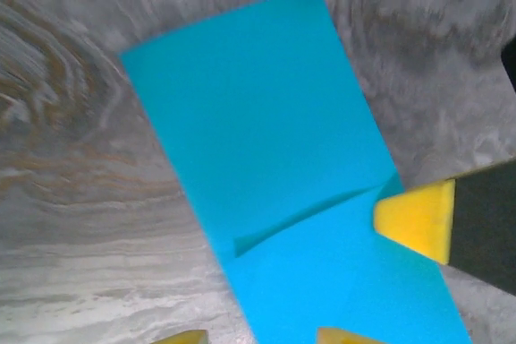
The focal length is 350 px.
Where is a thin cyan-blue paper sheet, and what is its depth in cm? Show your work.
Position in the image: (252, 98)
Edges: (211, 246), (394, 166)
Size in the image = sqrt((394 - 211)^2 + (246 - 166)^2) = 200 px
Actual size ≈ 9.7 cm
Depth = focal length * actual size / size in the image = 350 * 9.7 / 200 = 17.0 cm
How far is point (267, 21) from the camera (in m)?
0.164
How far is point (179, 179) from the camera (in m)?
0.159
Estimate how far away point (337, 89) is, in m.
0.171
